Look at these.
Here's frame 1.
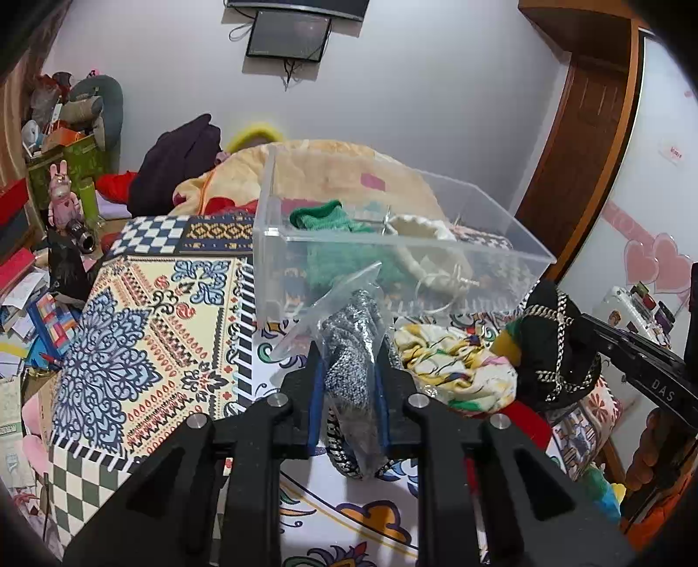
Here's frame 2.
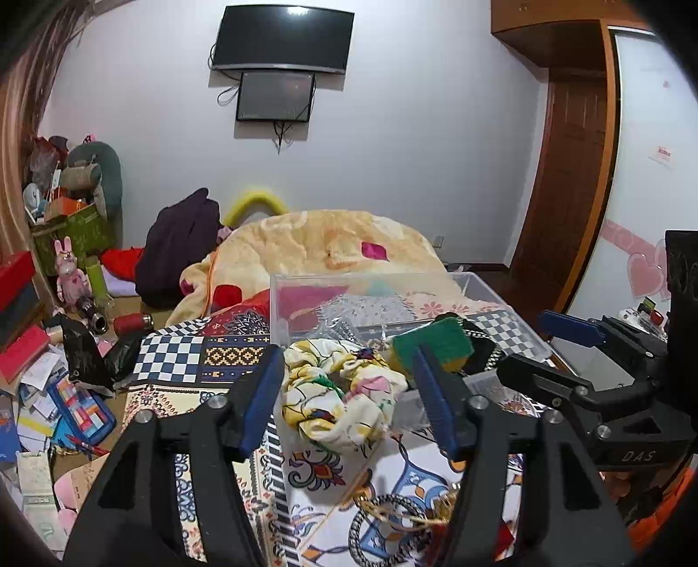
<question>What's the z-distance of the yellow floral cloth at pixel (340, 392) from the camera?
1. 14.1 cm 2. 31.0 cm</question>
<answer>1</answer>
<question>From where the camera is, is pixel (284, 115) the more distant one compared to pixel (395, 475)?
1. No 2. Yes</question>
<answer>2</answer>
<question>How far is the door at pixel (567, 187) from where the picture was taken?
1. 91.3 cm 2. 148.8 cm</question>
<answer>2</answer>
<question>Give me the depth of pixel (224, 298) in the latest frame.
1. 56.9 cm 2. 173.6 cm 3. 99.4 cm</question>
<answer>1</answer>
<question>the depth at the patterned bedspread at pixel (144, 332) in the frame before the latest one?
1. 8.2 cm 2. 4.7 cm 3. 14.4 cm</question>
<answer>3</answer>
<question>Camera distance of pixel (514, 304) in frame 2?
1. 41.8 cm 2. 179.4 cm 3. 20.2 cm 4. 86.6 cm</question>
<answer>2</answer>
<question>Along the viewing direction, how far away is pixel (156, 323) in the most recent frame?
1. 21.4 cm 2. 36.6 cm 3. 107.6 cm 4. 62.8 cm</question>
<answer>4</answer>
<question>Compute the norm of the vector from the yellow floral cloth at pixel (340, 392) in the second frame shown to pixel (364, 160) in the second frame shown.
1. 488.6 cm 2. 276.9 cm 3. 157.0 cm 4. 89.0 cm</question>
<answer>3</answer>
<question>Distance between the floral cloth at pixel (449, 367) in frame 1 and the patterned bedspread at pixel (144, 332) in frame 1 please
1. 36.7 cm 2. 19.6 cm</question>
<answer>2</answer>
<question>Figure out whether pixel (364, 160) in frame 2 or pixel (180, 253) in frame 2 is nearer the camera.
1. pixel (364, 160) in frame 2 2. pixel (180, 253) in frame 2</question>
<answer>2</answer>
